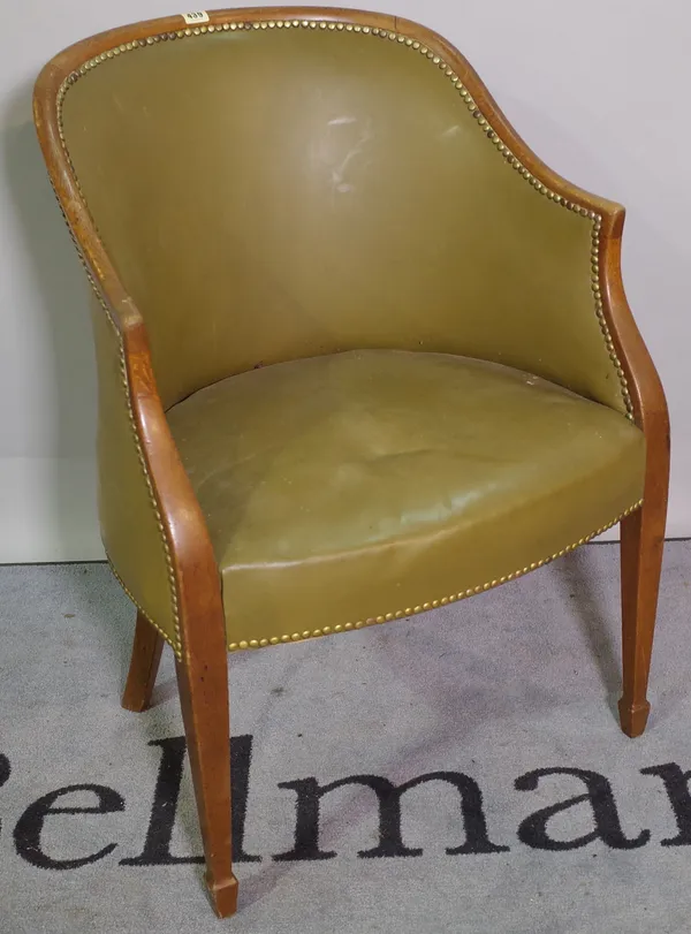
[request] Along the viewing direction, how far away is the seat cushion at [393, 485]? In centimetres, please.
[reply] 184.0 centimetres
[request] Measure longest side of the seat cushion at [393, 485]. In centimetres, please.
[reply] 49.0 centimetres
